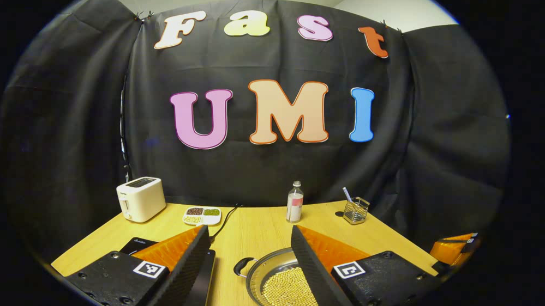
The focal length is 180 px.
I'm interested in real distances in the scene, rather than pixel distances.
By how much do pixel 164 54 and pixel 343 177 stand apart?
3.757ft

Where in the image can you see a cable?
(225, 221)

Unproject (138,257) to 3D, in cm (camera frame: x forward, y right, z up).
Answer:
(6.3, -7.9, -7.4)

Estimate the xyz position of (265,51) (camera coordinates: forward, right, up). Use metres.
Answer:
(0.664, -0.018, 0.515)

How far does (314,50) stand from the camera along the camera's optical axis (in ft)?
2.219

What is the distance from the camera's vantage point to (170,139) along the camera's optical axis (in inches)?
27.53

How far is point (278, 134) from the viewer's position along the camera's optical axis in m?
0.731

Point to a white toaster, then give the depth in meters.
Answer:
(141, 206), 0.491 meters

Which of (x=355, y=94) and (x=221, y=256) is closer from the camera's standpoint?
(x=221, y=256)

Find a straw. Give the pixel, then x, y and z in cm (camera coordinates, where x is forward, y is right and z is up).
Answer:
[347,195], at (63.4, 30.4, -19.1)

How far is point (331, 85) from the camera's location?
2.315 ft

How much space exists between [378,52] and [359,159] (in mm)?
701

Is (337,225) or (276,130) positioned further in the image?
(276,130)

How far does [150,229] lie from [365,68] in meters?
1.237

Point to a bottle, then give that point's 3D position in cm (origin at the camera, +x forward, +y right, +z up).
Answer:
(294,201), at (62.7, 8.6, -20.6)

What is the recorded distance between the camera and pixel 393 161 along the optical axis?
0.773 meters

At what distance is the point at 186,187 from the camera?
2.452 ft

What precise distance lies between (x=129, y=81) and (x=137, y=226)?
825mm

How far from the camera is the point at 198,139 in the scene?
2.312 feet

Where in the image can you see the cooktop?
(200, 292)

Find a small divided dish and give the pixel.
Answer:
(202, 215)

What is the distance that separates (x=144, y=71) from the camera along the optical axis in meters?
0.626

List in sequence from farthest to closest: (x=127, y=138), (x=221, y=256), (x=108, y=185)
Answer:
(x=127, y=138), (x=108, y=185), (x=221, y=256)
